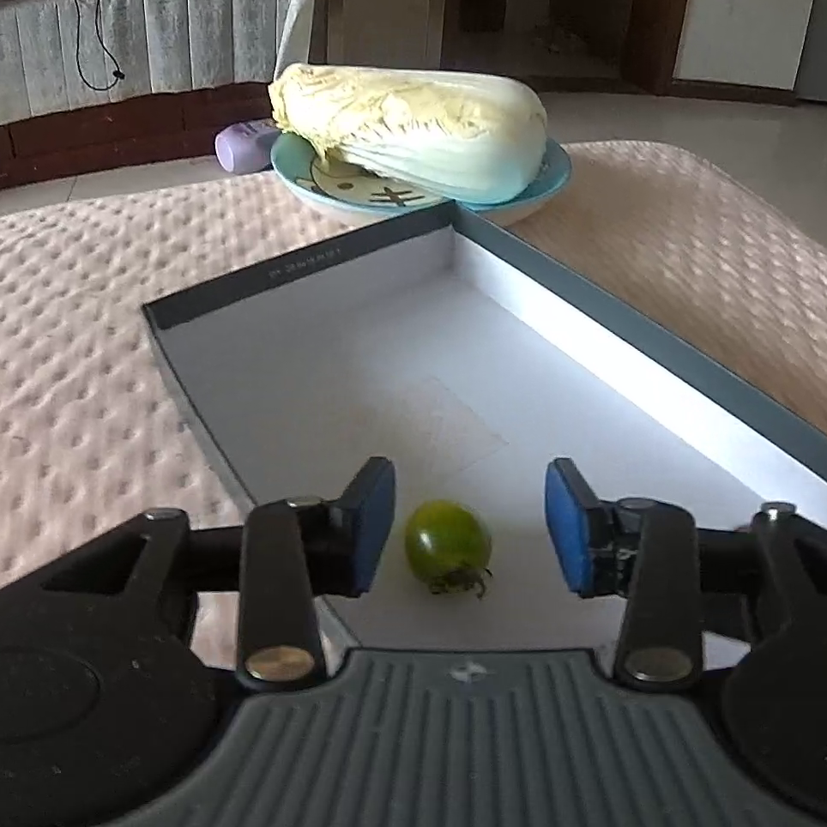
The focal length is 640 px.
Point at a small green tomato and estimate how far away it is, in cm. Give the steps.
Pixel: (448, 546)
Edges: (404, 544), (490, 550)
Apparent span = sqrt((490 - 404)^2 + (550 - 544)^2) = 86 px
True span: about 2.6 cm
Distance = focal length * true span / apparent span = 640 * 2.6 / 86 = 19.3 cm
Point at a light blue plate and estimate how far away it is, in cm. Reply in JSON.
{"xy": [542, 190], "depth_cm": 40.3}
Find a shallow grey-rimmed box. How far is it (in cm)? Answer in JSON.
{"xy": [645, 348], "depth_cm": 26.8}
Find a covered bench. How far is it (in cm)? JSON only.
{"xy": [87, 44], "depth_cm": 126.7}
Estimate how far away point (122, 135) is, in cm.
144.0
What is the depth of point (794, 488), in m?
0.226
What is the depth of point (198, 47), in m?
1.401
